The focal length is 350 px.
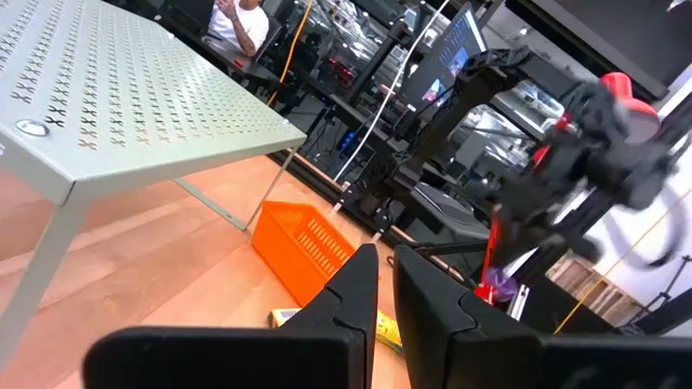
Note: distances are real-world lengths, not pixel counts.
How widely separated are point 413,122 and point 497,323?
145.2cm

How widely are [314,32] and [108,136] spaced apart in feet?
11.272

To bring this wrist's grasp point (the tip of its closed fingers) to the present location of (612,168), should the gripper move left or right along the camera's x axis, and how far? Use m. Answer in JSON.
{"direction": "right", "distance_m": 0.317}

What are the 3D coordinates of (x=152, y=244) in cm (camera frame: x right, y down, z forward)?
(-19.0, 4.5, 33.7)

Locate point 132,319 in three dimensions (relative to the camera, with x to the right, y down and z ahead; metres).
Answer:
(-0.160, 0.089, 0.257)

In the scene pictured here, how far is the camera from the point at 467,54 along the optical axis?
4.506 feet

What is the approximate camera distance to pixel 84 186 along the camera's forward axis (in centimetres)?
11.8

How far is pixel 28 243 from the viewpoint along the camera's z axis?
0.251 metres

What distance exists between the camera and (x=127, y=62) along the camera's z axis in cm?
23.7

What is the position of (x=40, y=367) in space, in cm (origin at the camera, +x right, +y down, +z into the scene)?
(-17.3, 9.5, 19.5)

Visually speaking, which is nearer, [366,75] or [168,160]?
[168,160]

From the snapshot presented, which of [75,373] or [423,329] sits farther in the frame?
[75,373]

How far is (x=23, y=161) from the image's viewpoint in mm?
113

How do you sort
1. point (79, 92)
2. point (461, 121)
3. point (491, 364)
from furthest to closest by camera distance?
point (461, 121), point (79, 92), point (491, 364)

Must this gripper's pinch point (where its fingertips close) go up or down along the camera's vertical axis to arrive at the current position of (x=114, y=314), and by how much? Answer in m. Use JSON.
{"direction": "down", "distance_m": 0.065}

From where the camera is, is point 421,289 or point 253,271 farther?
point 253,271

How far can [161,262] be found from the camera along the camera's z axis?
1.069 feet

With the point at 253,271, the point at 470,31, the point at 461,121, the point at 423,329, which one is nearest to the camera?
the point at 423,329

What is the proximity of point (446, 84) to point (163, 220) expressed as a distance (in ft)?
4.262

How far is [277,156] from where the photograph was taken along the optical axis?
2.813 ft

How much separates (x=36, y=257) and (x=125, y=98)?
3.84 inches

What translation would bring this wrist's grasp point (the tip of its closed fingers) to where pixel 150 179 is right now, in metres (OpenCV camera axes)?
(-0.097, -0.027, 0.043)

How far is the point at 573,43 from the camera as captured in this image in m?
3.422

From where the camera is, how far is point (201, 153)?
18.9cm

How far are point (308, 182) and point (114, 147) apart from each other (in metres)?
0.715

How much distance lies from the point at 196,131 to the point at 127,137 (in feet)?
0.204

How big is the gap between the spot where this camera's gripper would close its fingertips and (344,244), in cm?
40.7
